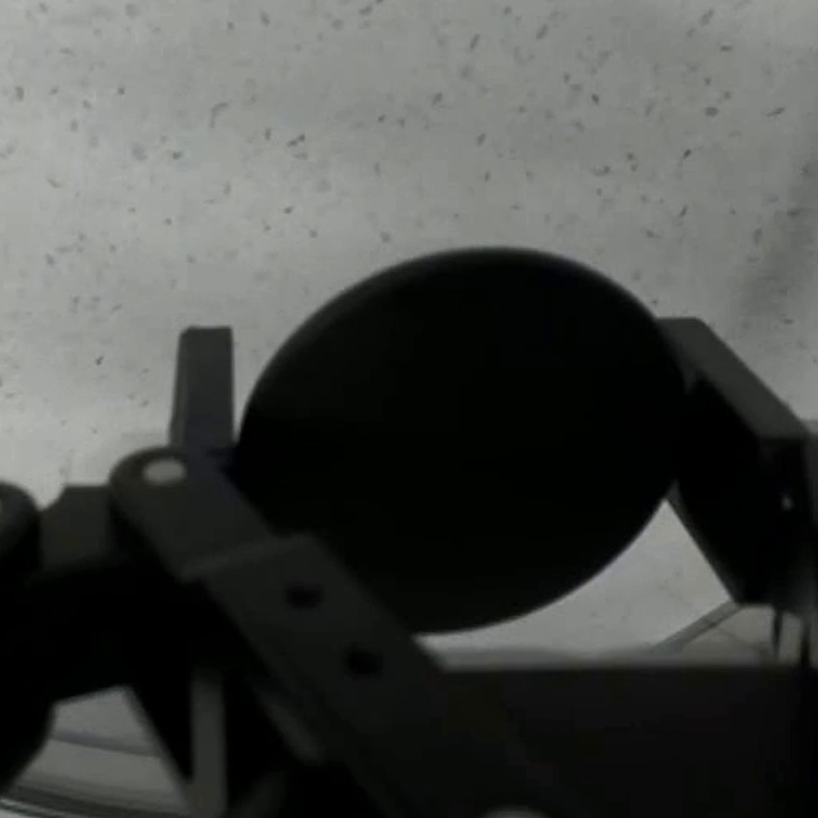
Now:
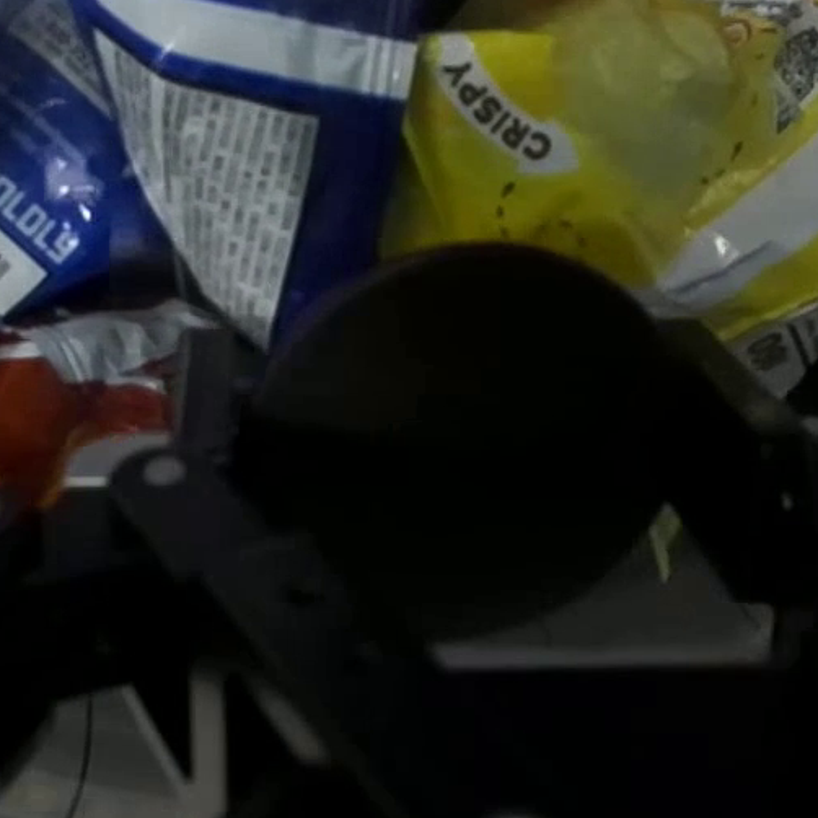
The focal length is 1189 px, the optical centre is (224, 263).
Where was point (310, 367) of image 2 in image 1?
moved
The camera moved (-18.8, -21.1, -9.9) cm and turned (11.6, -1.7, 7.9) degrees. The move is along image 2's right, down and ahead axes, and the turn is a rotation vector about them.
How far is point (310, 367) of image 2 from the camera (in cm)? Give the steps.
Match in image 1: it moved, so can't triangulate
Estimated depth ≈ 14.4 cm
